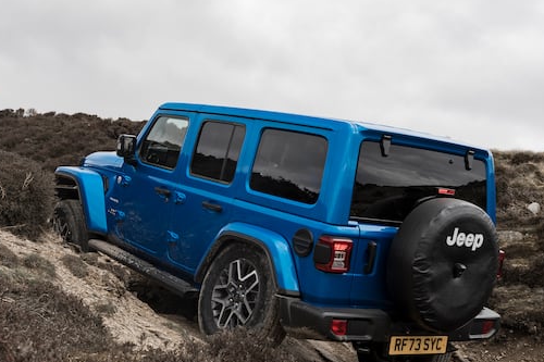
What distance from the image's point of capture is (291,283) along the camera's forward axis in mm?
4376

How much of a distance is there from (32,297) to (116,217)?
226 cm

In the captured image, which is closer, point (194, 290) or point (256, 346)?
point (256, 346)

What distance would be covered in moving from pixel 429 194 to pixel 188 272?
2182mm

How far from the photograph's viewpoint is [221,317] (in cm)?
494

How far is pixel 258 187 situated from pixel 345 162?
2.97ft

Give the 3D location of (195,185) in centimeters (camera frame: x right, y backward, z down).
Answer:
(-69, -562, 4)

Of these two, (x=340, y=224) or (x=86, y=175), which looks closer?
(x=340, y=224)

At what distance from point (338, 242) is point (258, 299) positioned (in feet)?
2.56

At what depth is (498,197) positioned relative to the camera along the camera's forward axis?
591 inches

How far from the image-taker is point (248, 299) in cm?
476

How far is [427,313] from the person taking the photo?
428cm

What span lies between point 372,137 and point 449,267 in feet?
3.32

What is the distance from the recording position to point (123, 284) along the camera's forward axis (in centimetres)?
681

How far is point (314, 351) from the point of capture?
20.6ft

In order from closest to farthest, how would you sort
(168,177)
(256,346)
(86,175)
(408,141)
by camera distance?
(256,346) → (408,141) → (168,177) → (86,175)

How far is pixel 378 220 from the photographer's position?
4493mm

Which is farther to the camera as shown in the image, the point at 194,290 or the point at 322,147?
the point at 194,290

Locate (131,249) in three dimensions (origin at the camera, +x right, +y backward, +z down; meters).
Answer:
(-1.47, -6.54, 0.72)

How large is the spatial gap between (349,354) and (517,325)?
272cm

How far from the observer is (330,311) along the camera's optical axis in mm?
4233

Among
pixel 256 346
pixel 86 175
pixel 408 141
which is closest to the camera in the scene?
pixel 256 346

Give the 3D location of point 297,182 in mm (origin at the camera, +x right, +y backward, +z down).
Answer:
(184, -4674, 7)
